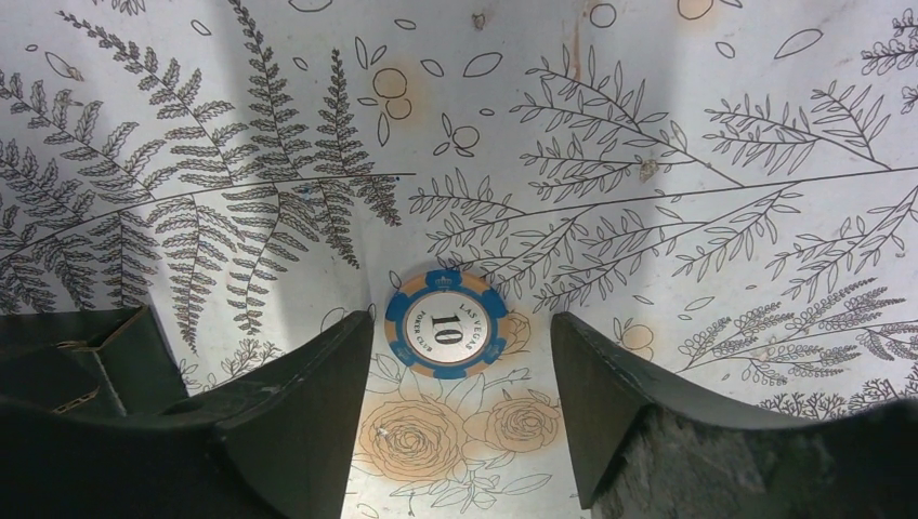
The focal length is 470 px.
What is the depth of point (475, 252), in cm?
14.2
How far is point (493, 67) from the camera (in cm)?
12.1
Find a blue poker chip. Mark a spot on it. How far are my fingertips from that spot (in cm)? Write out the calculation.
Where the fingertips would meet: at (460, 322), depth ≈ 14.9 cm
Blue poker chip: at (447, 323), depth ≈ 14.9 cm
Ahead = object depth - fingertip depth = 14.9 - 14.9 = 0.0 cm
Right of the fingertips ≈ -0.4 cm
Down from the fingertips ≈ 0.0 cm
Total distance = √(ahead² + right² + down²) = √(0.0² + (-0.4)² + 0.0²) = 0.4 cm
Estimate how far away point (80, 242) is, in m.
0.142
